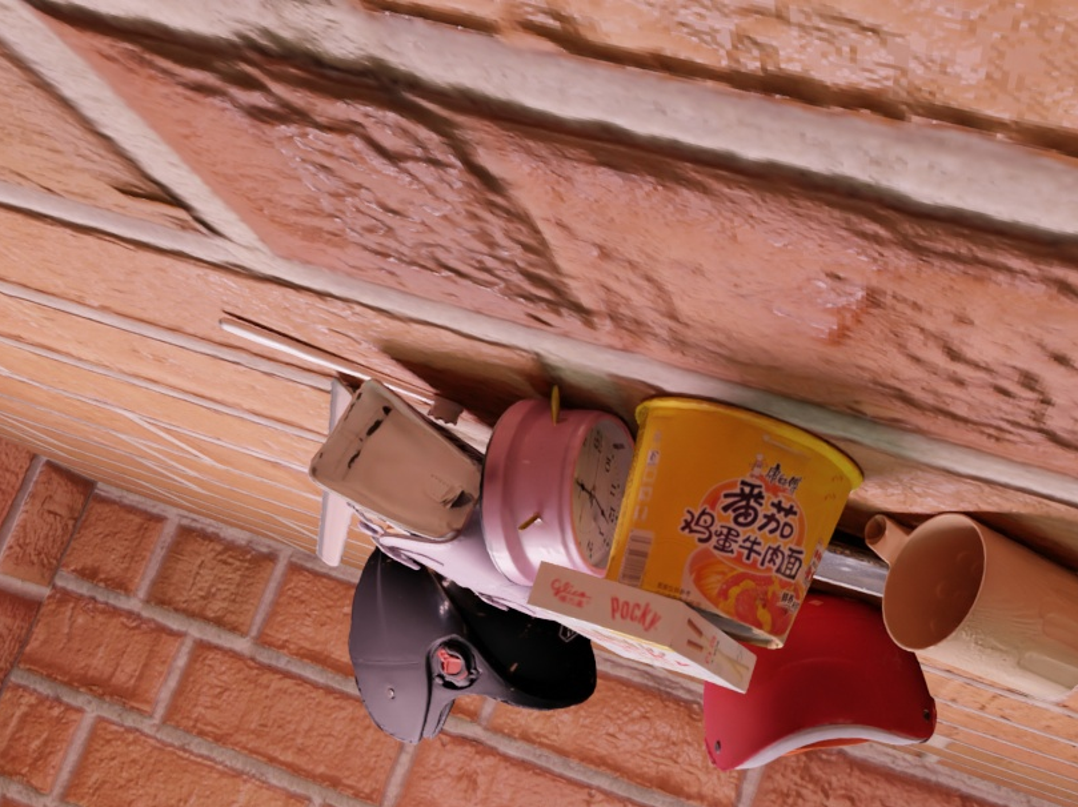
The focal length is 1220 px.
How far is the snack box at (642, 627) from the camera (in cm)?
68.3
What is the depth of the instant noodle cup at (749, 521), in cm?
70.1
